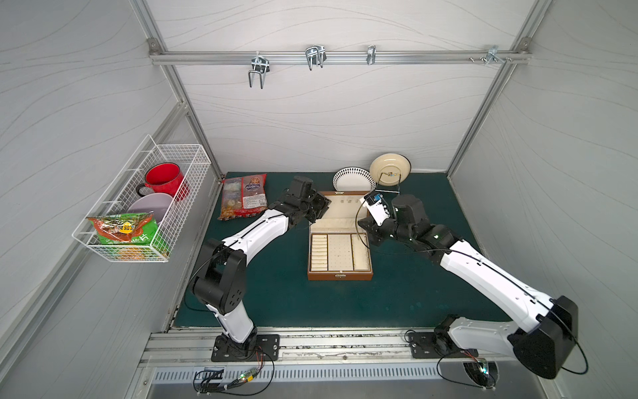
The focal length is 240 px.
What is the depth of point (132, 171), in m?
0.687
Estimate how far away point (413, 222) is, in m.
0.571
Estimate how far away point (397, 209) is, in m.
0.585
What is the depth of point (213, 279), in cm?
48.5
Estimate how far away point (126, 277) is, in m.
0.681
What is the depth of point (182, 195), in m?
0.657
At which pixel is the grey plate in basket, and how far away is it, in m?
(157, 203), 0.665 m
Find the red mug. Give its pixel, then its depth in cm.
(164, 177), 66.3 cm
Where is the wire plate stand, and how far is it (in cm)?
(376, 189), 113.3 cm
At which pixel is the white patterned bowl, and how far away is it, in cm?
(347, 179), 120.3 cm
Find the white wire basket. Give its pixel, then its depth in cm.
(141, 217), 55.8 cm
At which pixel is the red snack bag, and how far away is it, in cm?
(245, 196), 109.1 cm
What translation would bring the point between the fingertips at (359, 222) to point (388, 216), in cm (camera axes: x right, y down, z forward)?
7.4, -2.6, -7.0
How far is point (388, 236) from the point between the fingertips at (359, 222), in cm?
13.0
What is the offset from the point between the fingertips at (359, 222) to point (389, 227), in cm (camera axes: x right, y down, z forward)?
6.7, 0.0, -11.6
